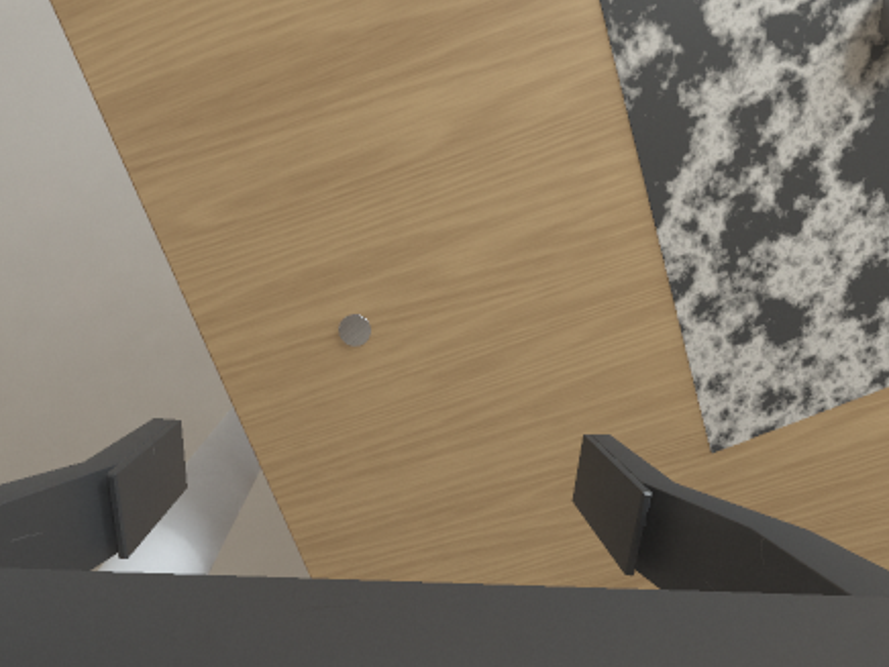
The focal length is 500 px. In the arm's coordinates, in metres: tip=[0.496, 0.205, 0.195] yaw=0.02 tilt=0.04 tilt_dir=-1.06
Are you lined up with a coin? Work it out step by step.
Coin: at (355, 329)
Where the gripper would land: (380, 316)
Offset right in the picture ~ -0.017 m
Offset up in the picture ~ -0.010 m
Picture right, in the arm's axes = (cos(yaw), sin(yaw)) = (cos(0.02), sin(0.02)) = (1.000, 0.020)
Picture up, in the arm's axes = (-sin(yaw), cos(yaw)) = (-0.020, 1.000)
Move = offset right * picture right + offset up * picture up = -0.017 * (1.000, 0.020) + (-0.010) * (-0.020, 1.000) = (-0.017, -0.010) m
New position = tip + move = (0.496, 0.205) + (-0.017, -0.010) = (0.479, 0.195) m
Length of the move = sqrt((-0.017)**2 + (-0.010)**2) = 0.01972 m
Lined up (within 0.02 m)? 0.01972 < 0.02, so yes
